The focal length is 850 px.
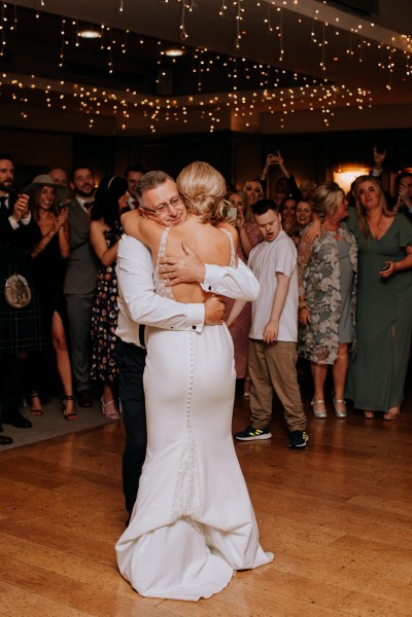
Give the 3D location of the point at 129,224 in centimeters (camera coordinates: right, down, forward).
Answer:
(-28, -31, 310)

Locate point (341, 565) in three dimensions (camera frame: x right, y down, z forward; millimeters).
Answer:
(502, 952, 3143)

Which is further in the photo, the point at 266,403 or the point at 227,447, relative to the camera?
the point at 266,403

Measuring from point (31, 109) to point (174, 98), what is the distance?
189cm

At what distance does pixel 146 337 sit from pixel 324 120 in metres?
8.47

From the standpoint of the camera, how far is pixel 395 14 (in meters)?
7.09

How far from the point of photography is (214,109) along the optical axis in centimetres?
1120

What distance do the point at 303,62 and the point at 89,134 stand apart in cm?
498

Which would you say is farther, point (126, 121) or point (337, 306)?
point (126, 121)

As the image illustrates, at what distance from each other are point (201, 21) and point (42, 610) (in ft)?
14.5

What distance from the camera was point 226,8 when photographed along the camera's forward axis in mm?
5594

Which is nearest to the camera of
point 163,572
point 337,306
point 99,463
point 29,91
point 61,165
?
point 163,572

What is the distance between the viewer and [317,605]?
9.20 feet

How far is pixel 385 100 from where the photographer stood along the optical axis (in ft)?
32.4

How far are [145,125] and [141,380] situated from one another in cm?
916

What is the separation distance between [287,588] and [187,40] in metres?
4.84

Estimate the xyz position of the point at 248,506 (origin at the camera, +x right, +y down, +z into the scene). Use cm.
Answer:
(16, 73, 311)

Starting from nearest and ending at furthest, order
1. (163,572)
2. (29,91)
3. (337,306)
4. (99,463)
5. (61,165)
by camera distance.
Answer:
1. (163,572)
2. (99,463)
3. (337,306)
4. (29,91)
5. (61,165)

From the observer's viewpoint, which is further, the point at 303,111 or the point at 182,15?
the point at 303,111

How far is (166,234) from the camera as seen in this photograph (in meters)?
2.94

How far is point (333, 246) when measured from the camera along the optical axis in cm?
544

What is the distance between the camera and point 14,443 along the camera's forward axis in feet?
16.1

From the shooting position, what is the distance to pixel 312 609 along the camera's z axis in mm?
2773
